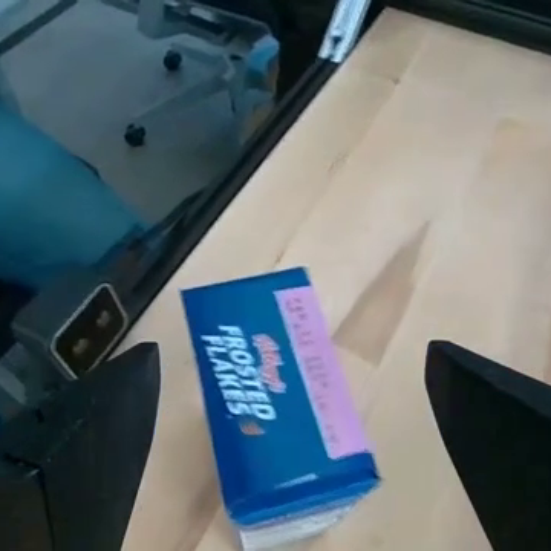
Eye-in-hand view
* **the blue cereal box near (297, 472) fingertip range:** 4 centimeters
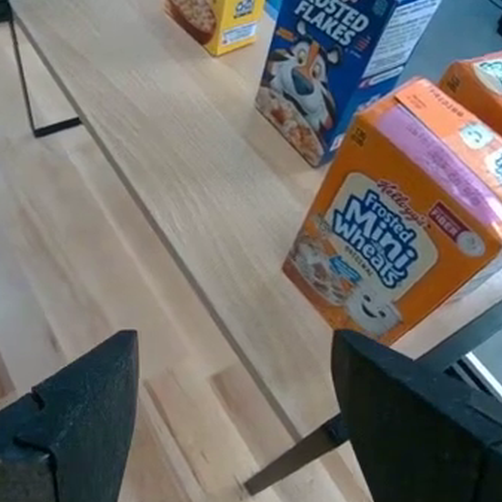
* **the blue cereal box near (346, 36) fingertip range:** 22 centimeters
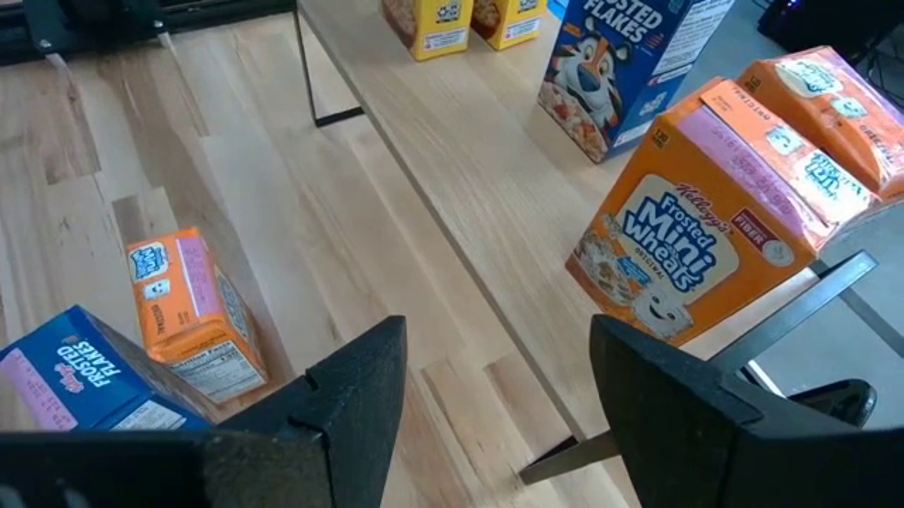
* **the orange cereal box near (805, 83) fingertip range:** 17 centimeters
